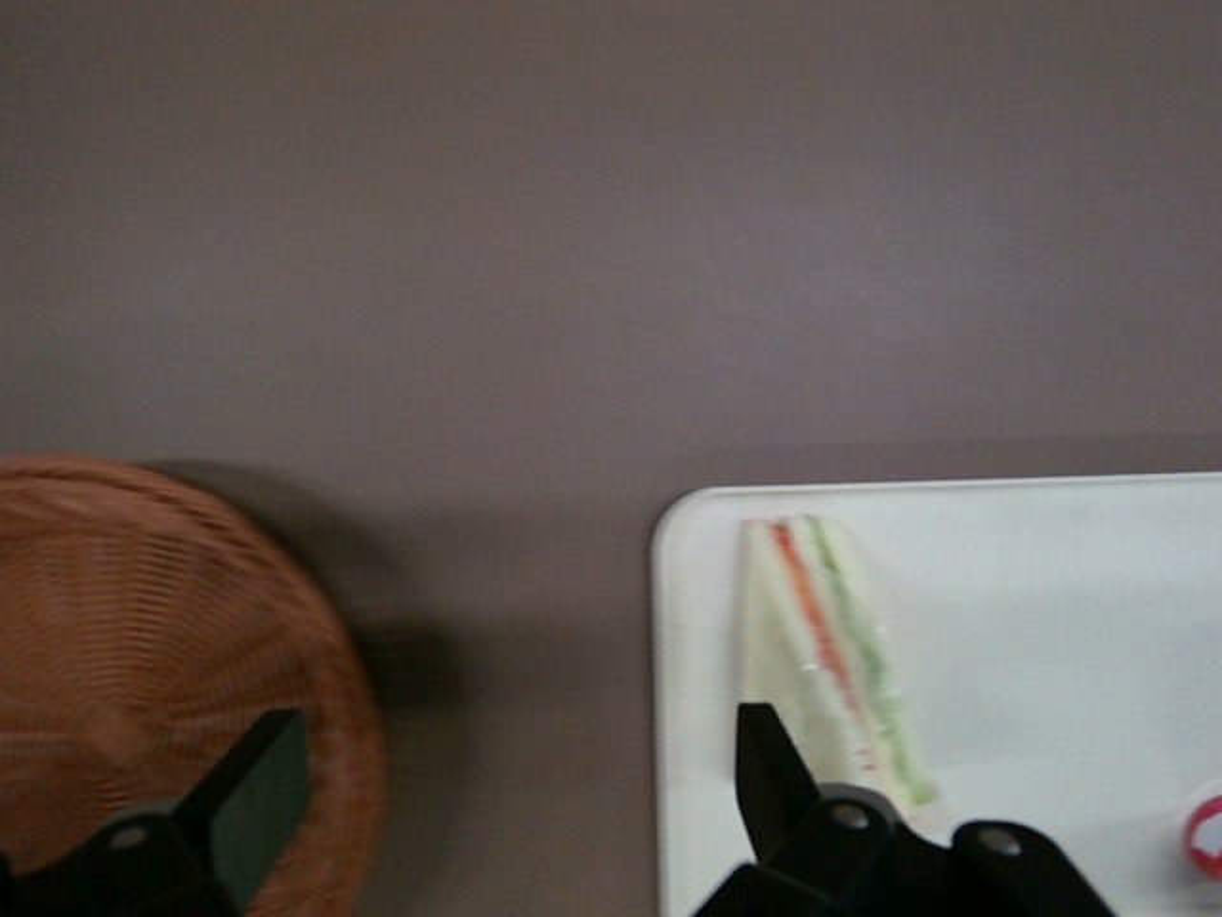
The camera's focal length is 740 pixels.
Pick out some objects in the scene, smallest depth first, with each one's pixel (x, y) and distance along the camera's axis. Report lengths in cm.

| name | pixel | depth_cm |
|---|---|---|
| brown wicker basket | [146, 621] | 37.5 |
| wrapped sandwich | [812, 650] | 39.2 |
| white tray | [1056, 644] | 39.7 |

